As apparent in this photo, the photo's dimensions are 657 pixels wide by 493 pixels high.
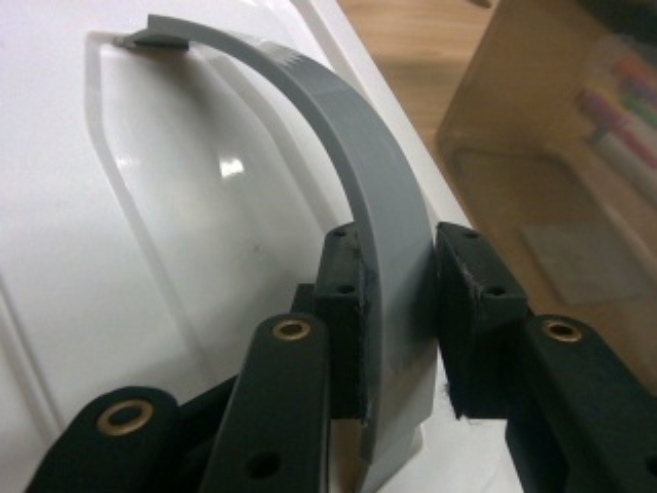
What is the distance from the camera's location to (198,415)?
68 mm

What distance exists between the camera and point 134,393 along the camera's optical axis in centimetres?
6.4

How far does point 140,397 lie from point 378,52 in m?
0.300

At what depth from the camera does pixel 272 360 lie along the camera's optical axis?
65mm

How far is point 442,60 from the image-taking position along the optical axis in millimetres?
340

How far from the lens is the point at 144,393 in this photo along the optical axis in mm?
64

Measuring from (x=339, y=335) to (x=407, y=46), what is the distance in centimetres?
30.9

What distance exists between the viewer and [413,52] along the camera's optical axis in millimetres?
331

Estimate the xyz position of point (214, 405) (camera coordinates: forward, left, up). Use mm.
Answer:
(71, 18, -25)

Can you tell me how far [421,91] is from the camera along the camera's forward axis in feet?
0.981

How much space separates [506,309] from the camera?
0.075m

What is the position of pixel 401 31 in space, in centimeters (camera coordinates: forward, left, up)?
(34.6, -5.8, 16.9)

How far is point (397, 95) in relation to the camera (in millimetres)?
285

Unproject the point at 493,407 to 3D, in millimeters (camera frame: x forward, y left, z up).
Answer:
(80, -31, -30)

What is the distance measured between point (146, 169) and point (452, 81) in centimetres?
23.6
